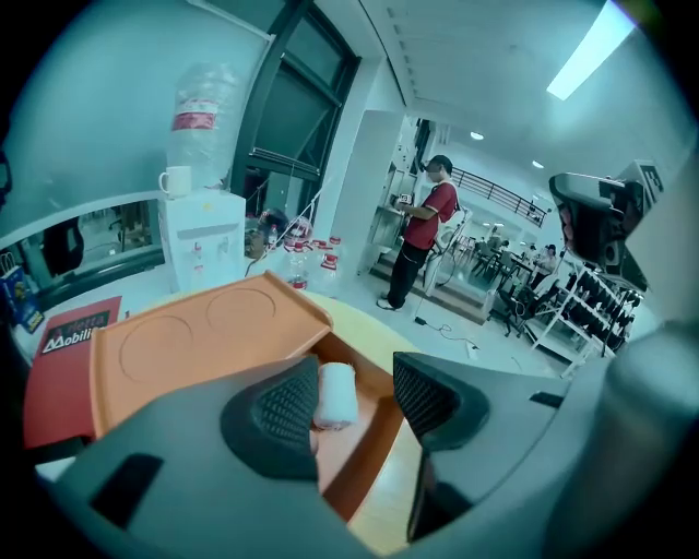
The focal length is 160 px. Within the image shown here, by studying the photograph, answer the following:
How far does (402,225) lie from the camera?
5.866ft

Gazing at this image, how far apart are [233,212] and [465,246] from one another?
6.49 meters

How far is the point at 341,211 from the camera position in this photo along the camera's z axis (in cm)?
162.2

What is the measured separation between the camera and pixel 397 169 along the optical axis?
4.911 ft

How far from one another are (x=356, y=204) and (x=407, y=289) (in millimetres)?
968

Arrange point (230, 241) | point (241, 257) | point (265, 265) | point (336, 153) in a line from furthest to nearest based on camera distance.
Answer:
point (336, 153) → point (265, 265) → point (241, 257) → point (230, 241)

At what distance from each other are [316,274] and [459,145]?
9.21 meters

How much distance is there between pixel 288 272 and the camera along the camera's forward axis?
1170 millimetres

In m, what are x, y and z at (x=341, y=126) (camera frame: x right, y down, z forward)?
(-0.097, -1.534, 1.323)

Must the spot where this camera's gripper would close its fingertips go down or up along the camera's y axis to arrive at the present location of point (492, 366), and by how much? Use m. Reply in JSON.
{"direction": "down", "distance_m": 0.808}

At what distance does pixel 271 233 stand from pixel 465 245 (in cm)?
617.7

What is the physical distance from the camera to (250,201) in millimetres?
1473

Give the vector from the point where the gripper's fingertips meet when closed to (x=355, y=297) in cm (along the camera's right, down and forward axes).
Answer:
(4.0, 15.7, 161.0)

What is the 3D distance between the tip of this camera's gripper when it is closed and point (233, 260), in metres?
0.73

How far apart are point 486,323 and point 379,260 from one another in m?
1.82

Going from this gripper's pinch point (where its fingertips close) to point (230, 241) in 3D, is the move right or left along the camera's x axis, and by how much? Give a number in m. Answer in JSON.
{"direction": "left", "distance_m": 0.487}

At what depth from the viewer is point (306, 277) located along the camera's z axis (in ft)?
3.75

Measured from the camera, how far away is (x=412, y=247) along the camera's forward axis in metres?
1.34

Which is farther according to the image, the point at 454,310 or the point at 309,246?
the point at 454,310

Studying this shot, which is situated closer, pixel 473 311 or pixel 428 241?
pixel 428 241

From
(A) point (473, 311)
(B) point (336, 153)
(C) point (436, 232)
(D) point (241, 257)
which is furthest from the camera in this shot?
(A) point (473, 311)

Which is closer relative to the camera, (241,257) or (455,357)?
(241,257)

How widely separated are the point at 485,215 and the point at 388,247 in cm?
794.8

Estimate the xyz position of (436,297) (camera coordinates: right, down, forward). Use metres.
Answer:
(1.118, 0.263, 2.017)

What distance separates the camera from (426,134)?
5.07 m

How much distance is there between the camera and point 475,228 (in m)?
6.21

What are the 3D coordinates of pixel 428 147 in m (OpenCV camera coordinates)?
(3.273, -5.471, 5.529)
